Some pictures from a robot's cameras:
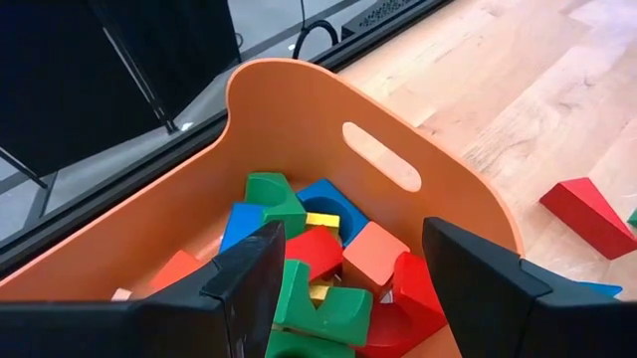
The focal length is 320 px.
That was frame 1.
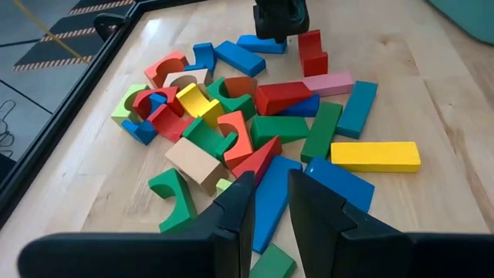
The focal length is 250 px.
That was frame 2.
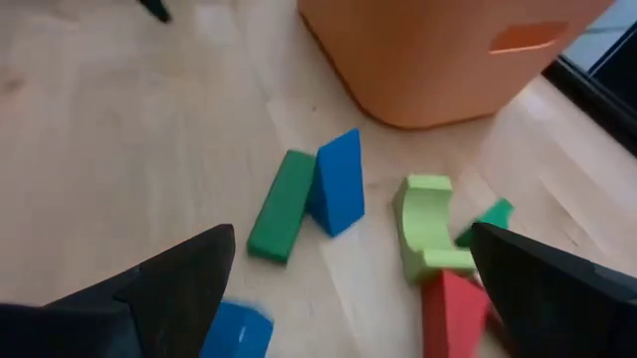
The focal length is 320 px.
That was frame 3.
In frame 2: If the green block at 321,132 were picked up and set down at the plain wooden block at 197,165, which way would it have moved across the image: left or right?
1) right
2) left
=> 2
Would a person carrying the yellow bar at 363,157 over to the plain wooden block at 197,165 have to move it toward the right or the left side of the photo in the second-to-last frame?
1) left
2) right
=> 1
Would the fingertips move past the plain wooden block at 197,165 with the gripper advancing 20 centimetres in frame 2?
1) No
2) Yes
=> 2
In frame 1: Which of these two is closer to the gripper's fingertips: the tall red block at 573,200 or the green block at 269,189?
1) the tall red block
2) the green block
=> 2
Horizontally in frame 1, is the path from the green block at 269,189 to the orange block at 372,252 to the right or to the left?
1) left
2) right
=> 2
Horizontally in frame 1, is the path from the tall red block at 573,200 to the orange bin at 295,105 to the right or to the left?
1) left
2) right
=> 1
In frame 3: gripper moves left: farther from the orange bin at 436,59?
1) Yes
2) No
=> 1
